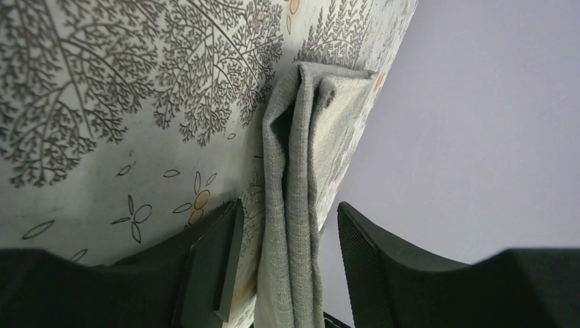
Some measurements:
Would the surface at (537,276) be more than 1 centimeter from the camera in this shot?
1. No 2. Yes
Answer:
2
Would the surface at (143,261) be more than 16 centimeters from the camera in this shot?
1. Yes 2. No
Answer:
2
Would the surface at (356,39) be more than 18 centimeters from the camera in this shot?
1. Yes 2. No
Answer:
1
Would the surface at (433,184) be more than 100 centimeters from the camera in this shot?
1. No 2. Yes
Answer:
1
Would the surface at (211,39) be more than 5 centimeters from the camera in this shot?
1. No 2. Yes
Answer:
2
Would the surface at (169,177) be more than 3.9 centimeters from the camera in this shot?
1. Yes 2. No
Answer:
1
